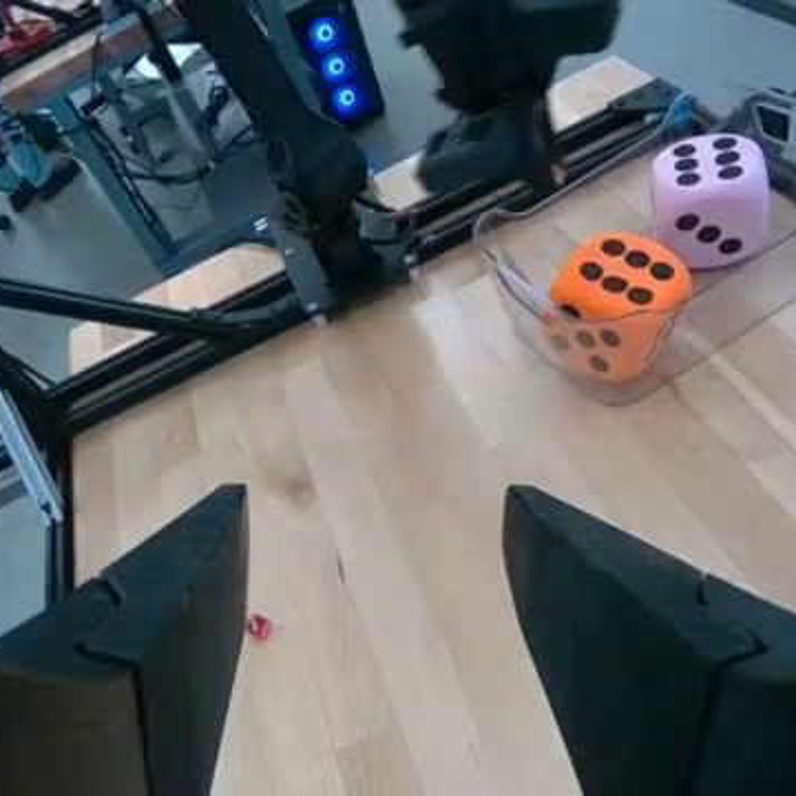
How wide do my fingers need to spread to hold the orange die seen at [622, 286]? -> 8.6 cm
What's the depth of the orange die seen at [622, 286] in this frame? -> 51.5 cm
